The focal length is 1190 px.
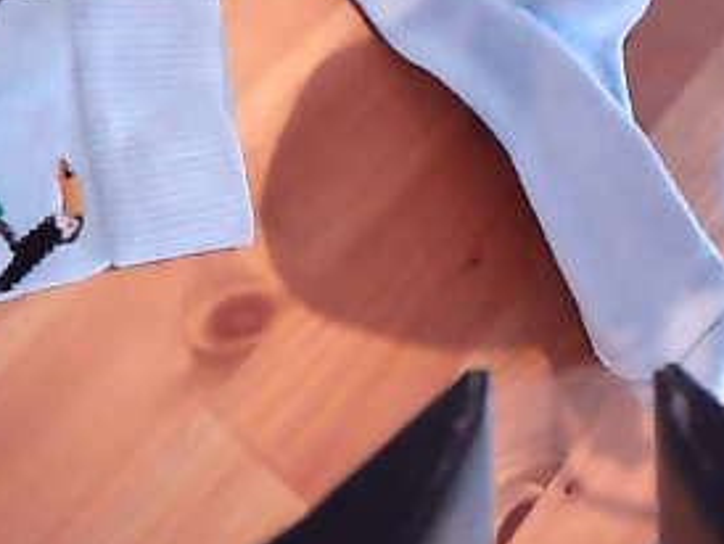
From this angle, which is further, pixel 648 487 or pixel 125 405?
pixel 648 487

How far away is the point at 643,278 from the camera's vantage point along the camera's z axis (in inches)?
12.39

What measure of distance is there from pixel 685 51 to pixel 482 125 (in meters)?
0.079

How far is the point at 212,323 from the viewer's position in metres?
0.293

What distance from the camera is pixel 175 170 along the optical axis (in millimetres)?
280

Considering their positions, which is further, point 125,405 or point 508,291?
point 508,291

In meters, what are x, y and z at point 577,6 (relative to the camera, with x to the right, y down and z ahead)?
(0.056, -0.070, 0.307)

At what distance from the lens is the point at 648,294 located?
12.43 inches

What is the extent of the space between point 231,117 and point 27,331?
0.212 ft

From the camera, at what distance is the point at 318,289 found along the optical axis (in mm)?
304

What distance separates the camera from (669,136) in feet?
1.160

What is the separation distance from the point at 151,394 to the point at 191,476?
0.071 feet

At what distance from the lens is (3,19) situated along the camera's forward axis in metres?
0.265

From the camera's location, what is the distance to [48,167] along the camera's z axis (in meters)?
0.269

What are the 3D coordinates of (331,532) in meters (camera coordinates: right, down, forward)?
(-0.002, 0.020, 0.098)

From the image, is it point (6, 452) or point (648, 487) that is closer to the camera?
point (6, 452)

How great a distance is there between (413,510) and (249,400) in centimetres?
20.0

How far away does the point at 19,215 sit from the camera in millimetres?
268

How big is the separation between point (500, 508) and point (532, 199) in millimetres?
86

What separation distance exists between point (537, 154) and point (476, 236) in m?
0.036

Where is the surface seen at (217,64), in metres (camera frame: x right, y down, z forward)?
(-0.034, -0.049, 0.284)
